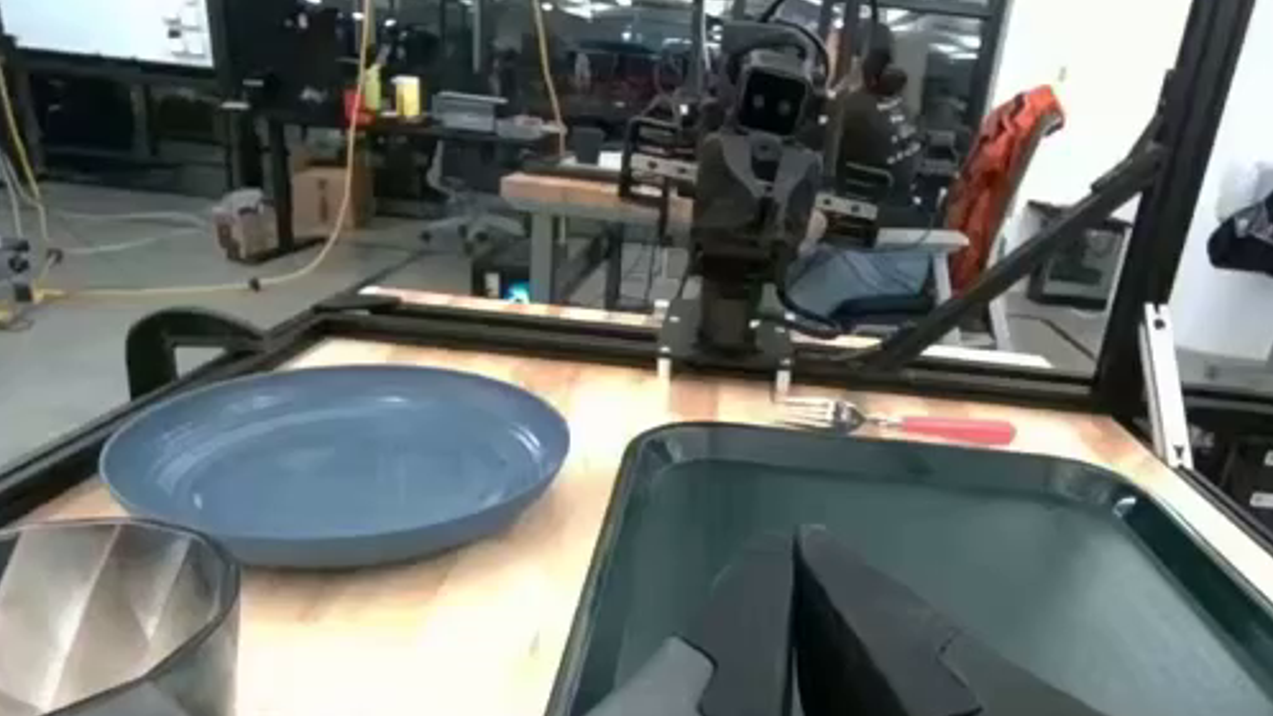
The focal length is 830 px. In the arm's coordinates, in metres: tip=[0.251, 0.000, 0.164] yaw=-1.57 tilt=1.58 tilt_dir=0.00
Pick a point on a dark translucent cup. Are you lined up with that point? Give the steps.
Dark translucent cup: pixel (57, 620)
Going straight down, the gripper lands: below the image
Error right in the image ≈ -0.181 m
Error up in the image ≈ 0.094 m
Image right, in the arm's axes = (cos(yaw), sin(yaw)) = (cos(-1.57), sin(-1.57)) = (0.001, -1.000)
Image up, in the arm's axes = (-sin(yaw), cos(yaw)) = (1.000, 0.001)
Move = error right × image right + error up × image up = -0.181 × (0.001, -1.000) + 0.094 × (1.000, 0.001) = (0.094, 0.181) m
Goal = tip + move = (0.251, 0.000) + (0.094, 0.181) = (0.345, 0.181) m
Distance to move = √(0.094² + 0.181²) = 0.204 m
Lined up (within 0.02 m)? 0.204 ≥ 0.02, so no
